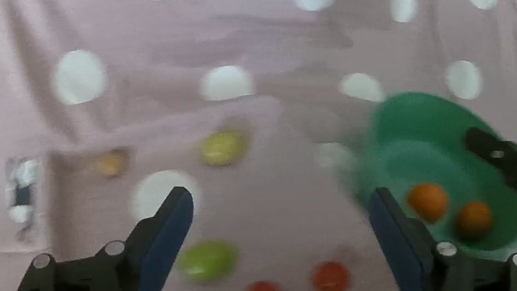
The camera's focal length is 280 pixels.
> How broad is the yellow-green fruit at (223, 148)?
4.7 centimeters
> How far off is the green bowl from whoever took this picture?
32.8 centimeters
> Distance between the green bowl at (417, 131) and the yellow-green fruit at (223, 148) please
23.5 centimeters
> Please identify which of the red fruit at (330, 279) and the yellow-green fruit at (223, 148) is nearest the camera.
the red fruit
